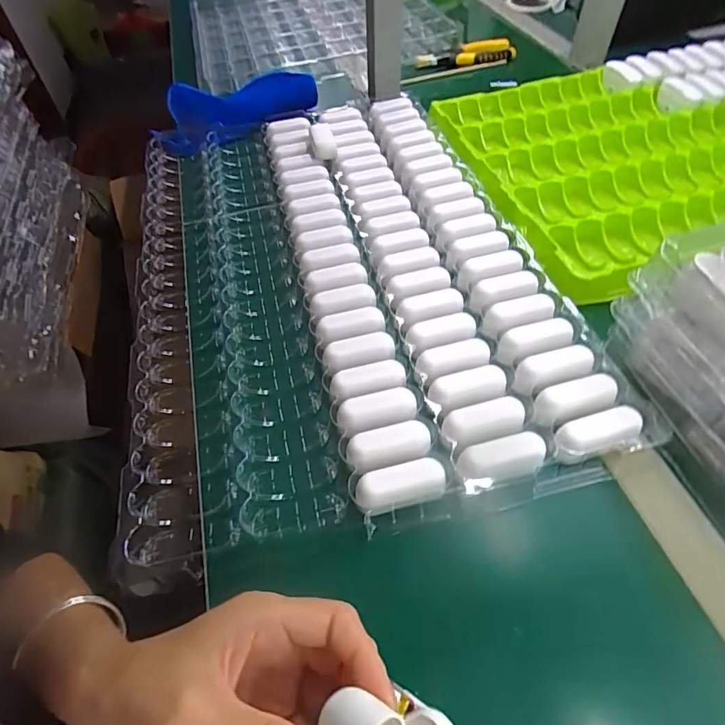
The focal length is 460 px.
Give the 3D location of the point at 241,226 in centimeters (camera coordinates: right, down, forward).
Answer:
(-14.4, -16.1, 53.1)

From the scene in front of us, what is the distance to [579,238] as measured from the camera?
1.591 ft

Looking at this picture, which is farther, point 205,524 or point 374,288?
point 374,288

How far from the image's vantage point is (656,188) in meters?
0.535

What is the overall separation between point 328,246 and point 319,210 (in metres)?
0.064

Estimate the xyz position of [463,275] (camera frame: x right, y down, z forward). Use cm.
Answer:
(9.7, -8.4, 44.1)

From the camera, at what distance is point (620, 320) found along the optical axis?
37.8cm

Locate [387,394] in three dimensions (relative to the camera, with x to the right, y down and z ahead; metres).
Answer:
(0.019, 0.025, 0.364)

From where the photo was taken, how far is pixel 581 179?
0.524 meters

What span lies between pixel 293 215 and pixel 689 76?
57.5cm

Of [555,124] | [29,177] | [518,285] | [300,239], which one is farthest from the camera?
[29,177]

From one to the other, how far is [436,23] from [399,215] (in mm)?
543

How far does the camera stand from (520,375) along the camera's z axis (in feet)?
1.231

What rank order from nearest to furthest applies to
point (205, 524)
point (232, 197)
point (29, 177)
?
point (205, 524)
point (232, 197)
point (29, 177)

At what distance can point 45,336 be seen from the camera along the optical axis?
32.01 inches

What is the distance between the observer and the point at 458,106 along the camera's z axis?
0.666 meters

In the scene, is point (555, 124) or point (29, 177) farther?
point (29, 177)

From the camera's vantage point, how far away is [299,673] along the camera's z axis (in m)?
0.224

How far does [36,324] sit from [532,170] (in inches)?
33.65

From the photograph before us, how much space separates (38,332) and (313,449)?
0.717m

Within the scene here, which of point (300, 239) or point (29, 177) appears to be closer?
point (300, 239)

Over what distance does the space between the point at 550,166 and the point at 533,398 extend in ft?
1.163

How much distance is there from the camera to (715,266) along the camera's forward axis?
318mm
